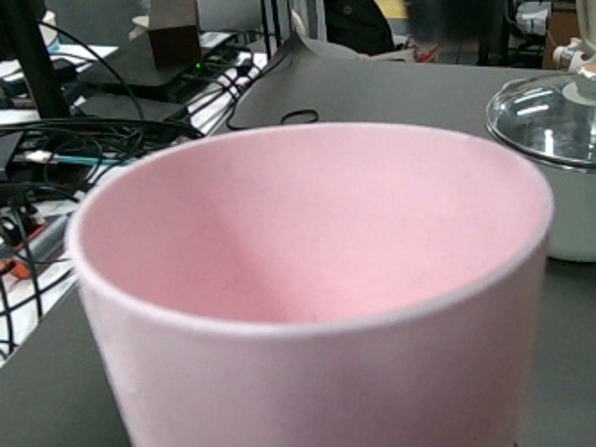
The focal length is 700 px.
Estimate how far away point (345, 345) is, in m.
0.07
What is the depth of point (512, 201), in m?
0.11
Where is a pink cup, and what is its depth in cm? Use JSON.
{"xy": [316, 388], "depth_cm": 7.5}
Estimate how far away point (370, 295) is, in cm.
13.4
